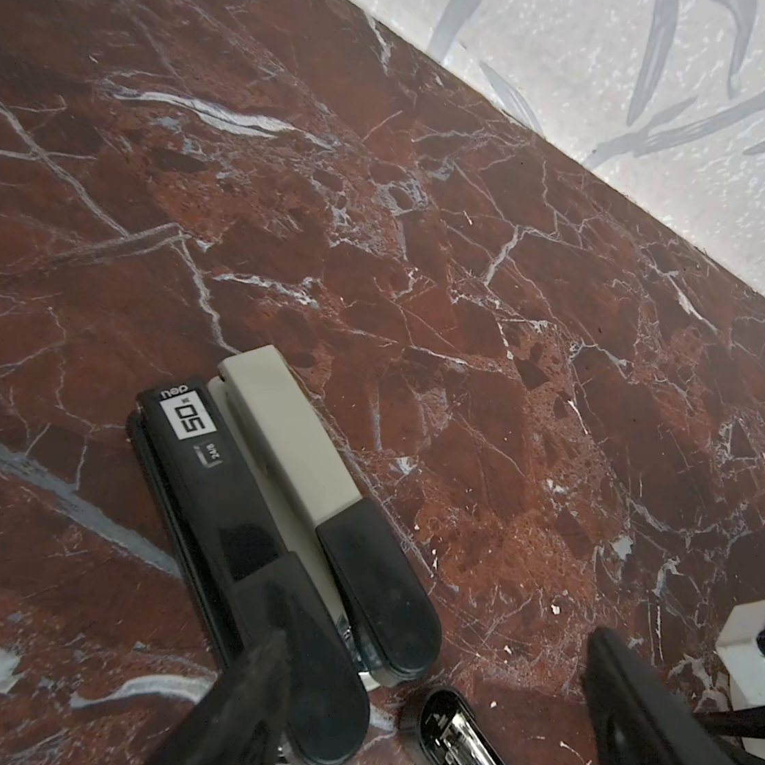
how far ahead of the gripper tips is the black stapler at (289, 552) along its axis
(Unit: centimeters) Approximately 6.5 centimeters.
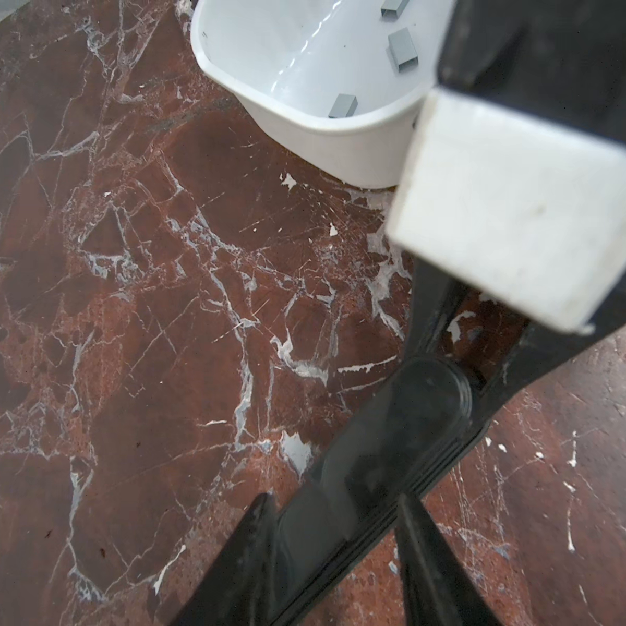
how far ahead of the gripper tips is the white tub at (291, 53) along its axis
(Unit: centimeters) Approximately 24.0 centimeters.
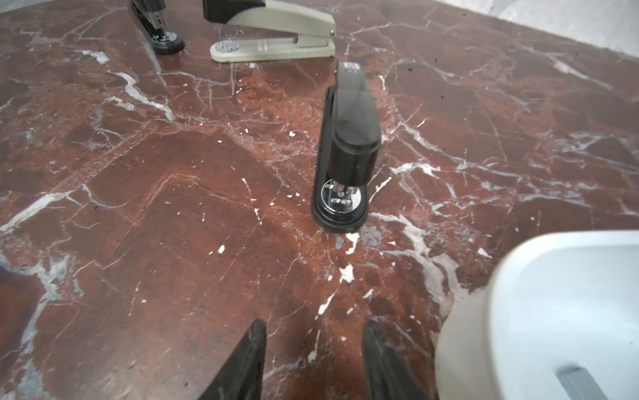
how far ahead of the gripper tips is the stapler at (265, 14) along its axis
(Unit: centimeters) Approximately 24.7 centimeters.
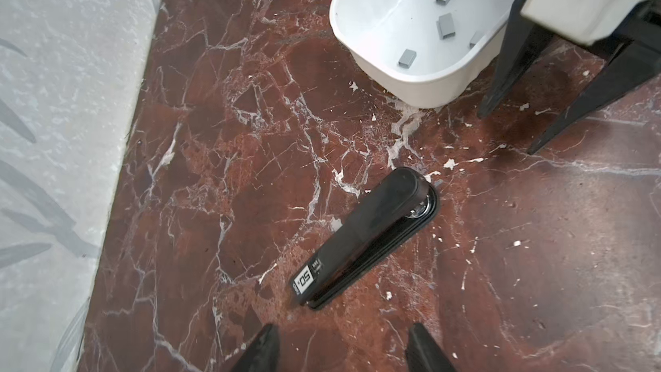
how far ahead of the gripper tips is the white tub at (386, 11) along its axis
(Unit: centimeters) Approximately 31.6 centimeters.
